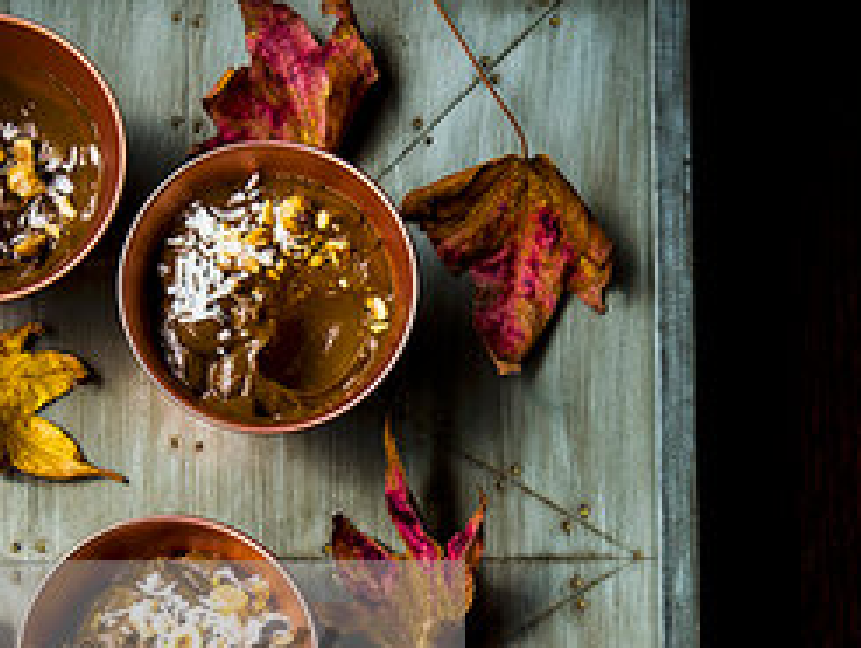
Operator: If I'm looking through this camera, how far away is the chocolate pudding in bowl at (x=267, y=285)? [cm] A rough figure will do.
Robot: The camera is 65 cm from the chocolate pudding in bowl at (x=267, y=285).
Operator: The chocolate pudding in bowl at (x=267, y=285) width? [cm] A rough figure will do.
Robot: Around 9 cm, I'd say.
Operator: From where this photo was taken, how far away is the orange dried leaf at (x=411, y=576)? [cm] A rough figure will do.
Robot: 66 cm from the camera.
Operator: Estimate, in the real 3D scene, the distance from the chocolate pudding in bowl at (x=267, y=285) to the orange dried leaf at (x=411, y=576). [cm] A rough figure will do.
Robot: Just about 10 cm.
